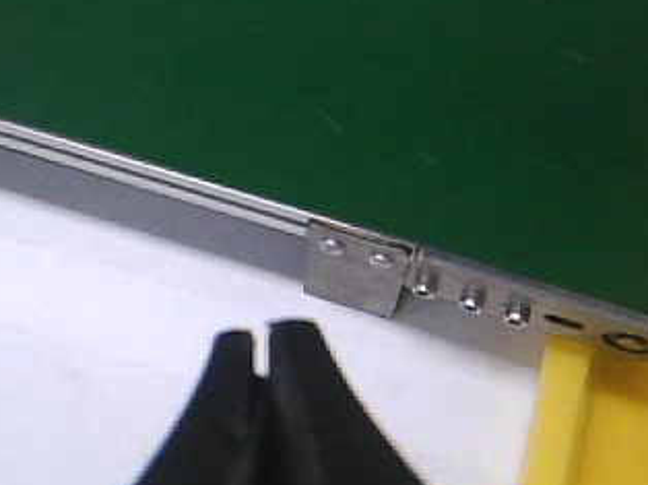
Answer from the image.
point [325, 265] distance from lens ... 34 centimeters
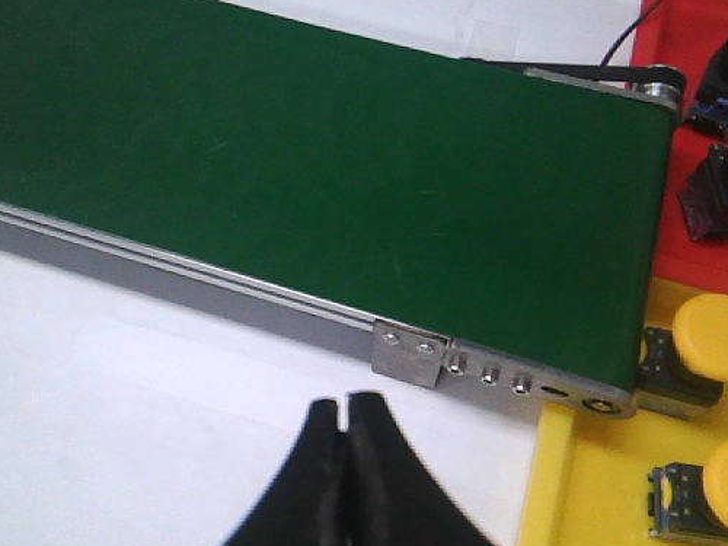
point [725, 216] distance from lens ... 38 centimeters
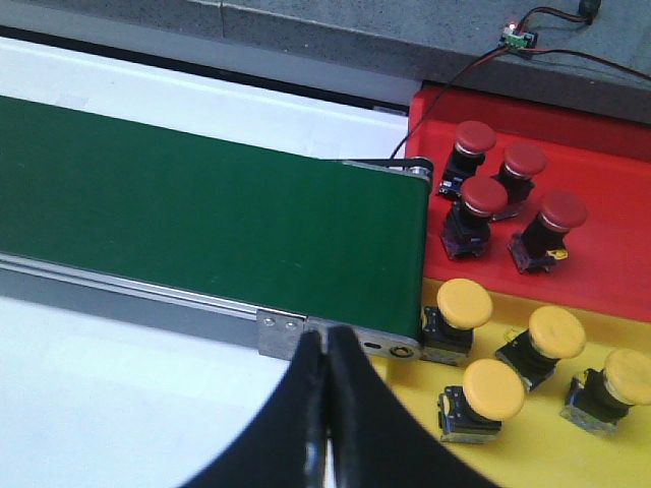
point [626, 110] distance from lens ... 51 centimeters
